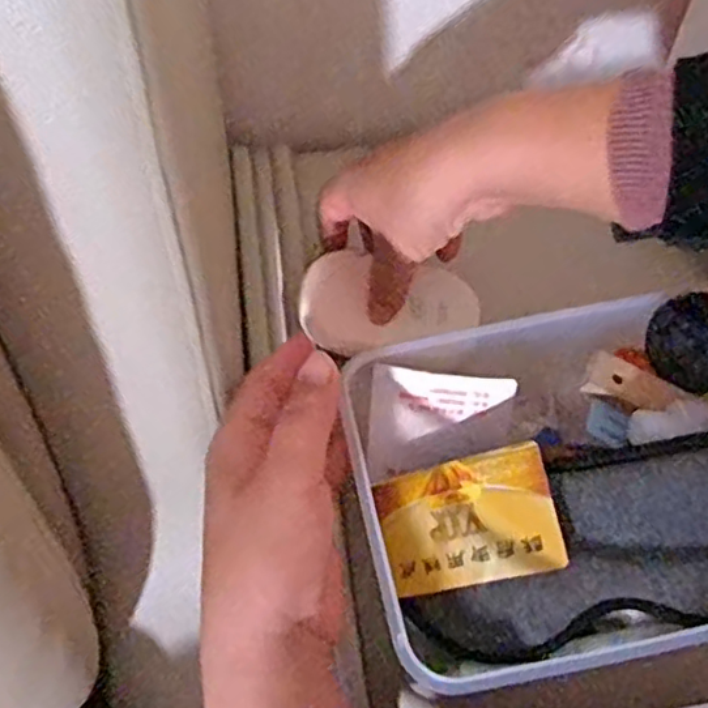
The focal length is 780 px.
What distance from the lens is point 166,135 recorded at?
0.911 feet

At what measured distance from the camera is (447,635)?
0.355 m

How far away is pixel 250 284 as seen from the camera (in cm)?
50.2

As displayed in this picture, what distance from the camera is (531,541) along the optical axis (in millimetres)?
329

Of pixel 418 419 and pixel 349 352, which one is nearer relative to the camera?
pixel 418 419

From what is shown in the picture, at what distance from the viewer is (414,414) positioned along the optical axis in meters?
0.374

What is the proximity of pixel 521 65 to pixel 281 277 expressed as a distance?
0.237 metres

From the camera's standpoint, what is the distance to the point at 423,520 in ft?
1.165

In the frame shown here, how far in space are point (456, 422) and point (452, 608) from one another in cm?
8.5

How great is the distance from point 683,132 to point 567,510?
0.527ft

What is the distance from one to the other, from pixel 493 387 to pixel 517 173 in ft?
0.325

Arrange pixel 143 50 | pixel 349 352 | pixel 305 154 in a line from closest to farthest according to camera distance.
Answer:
pixel 143 50, pixel 349 352, pixel 305 154

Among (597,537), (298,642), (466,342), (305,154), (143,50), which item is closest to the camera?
(143,50)

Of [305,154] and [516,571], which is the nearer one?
[516,571]

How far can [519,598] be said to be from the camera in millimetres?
336

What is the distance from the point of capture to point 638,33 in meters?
0.560

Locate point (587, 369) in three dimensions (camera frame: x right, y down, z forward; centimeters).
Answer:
(11.1, 0.7, 36.9)

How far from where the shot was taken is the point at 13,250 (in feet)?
1.039

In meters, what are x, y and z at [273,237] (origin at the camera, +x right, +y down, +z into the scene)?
(-0.053, -0.077, 0.522)

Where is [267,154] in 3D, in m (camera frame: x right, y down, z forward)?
(-0.061, -0.140, 0.561)

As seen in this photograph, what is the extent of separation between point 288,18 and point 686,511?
1.219 feet

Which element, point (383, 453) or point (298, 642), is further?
point (383, 453)
